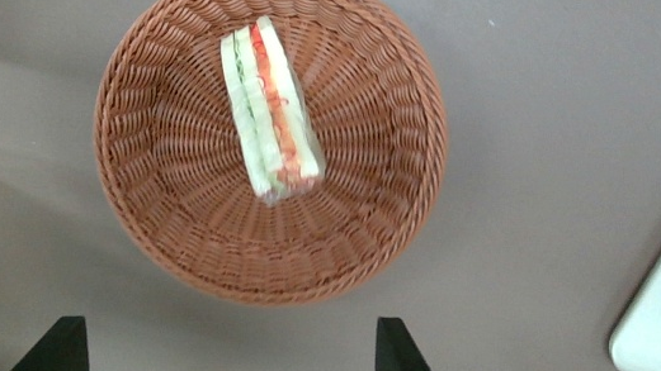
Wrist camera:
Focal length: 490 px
(1) The basket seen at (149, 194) vs. the sandwich — which is nearer the gripper?
Solution: The sandwich
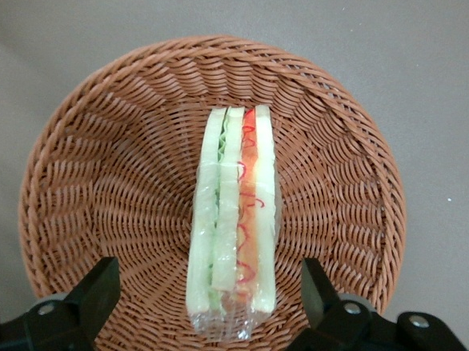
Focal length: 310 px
(2) The basket seen at (90, 175) vs. the sandwich seen at (232, 223) — which is nearer the gripper?
Solution: The sandwich
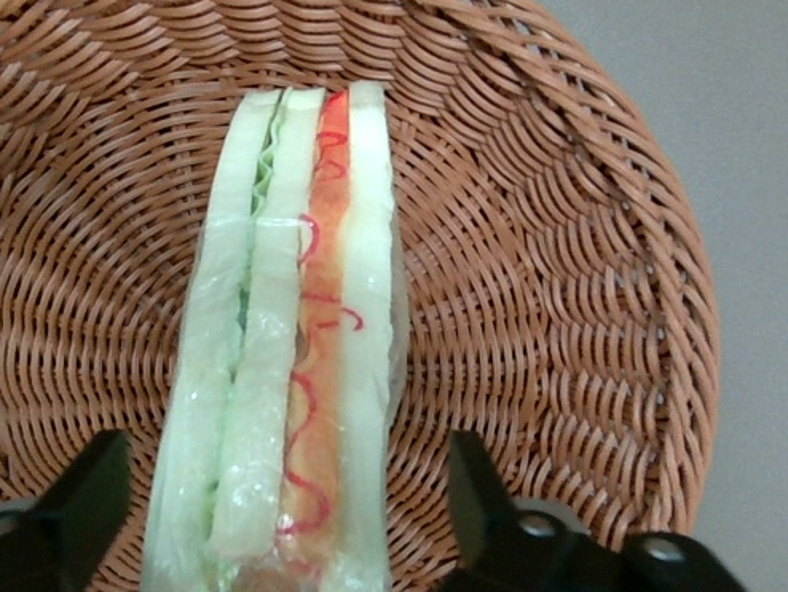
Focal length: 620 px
(3) The reddish-brown wicker basket seen at (16, 176) vs. the sandwich seen at (287, 370) — which is nearer the gripper?
Solution: The sandwich
